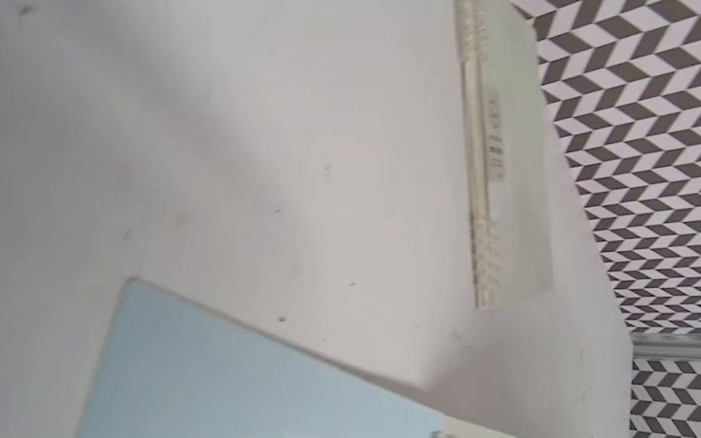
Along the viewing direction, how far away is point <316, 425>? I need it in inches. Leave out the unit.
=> 8.6
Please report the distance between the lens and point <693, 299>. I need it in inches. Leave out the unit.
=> 31.3
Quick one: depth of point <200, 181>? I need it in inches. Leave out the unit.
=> 7.2
